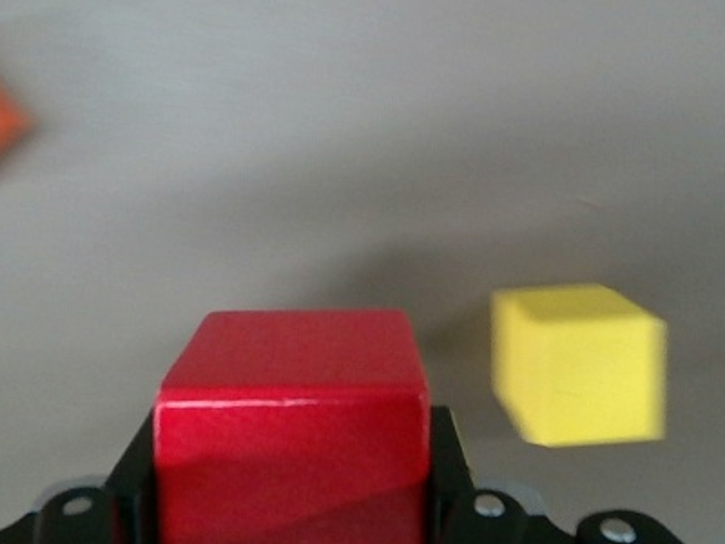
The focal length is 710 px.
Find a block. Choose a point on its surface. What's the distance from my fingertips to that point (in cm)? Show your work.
Where the fingertips would meet: pixel (300, 442), depth: about 16.4 cm
Block: pixel (292, 414), depth: about 12.4 cm
Forward = object depth - fingertip depth = 12.4 - 16.4 = -4.0 cm
Right of the fingertips: about 0.1 cm
Down from the fingertips: about -2.0 cm
Distance = sqrt(forward^2 + right^2 + down^2) = sqrt((-4.0)^2 + 0.1^2 + (-2.0)^2) = 4.5 cm
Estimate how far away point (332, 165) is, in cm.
29.9
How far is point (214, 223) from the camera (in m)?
0.30
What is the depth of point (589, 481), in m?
0.32
